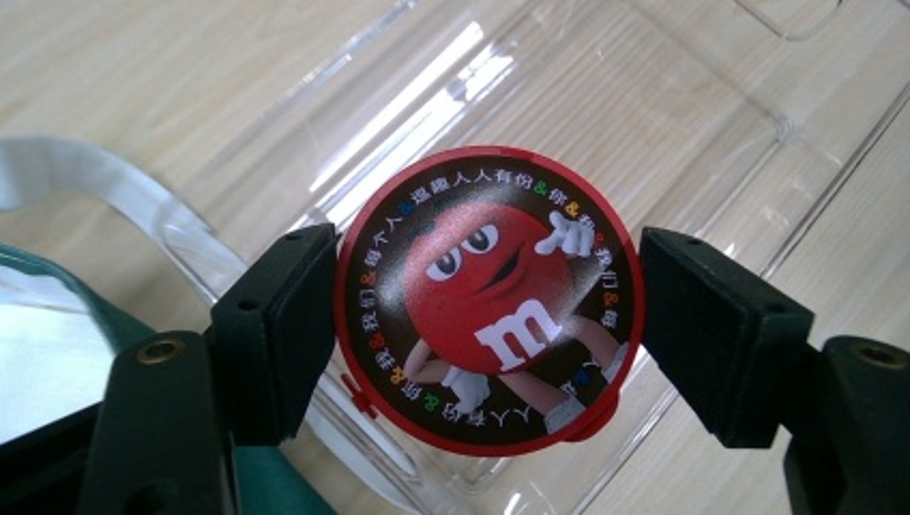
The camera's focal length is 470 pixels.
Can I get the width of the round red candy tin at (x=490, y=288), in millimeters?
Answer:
59 millimeters or so.
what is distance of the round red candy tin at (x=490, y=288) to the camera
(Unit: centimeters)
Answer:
Its depth is about 8.9 centimeters.
